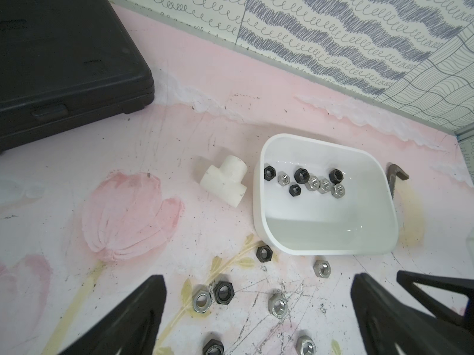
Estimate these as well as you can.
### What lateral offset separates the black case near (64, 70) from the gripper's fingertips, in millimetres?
left: 225 mm

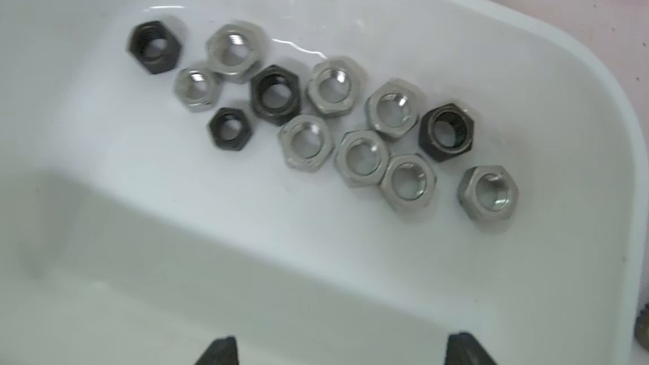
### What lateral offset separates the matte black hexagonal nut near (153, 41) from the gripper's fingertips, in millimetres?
left: 95 mm

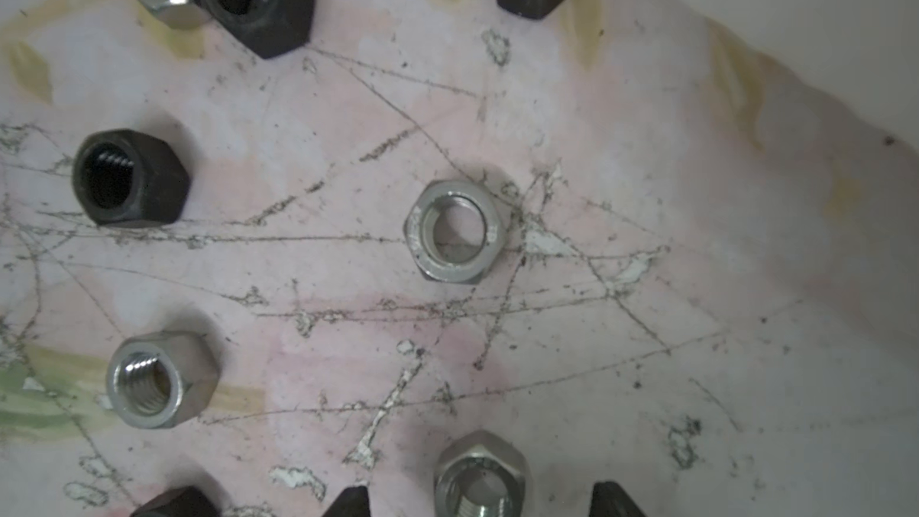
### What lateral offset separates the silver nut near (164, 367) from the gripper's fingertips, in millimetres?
left: 90 mm

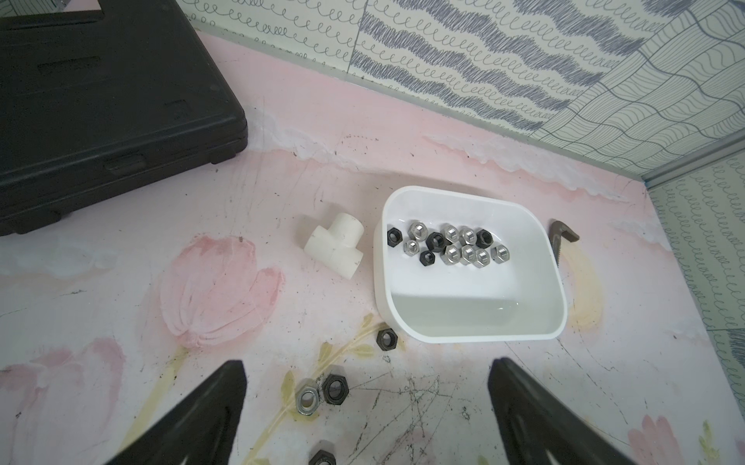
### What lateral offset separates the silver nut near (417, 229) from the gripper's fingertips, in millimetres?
right: 68 mm

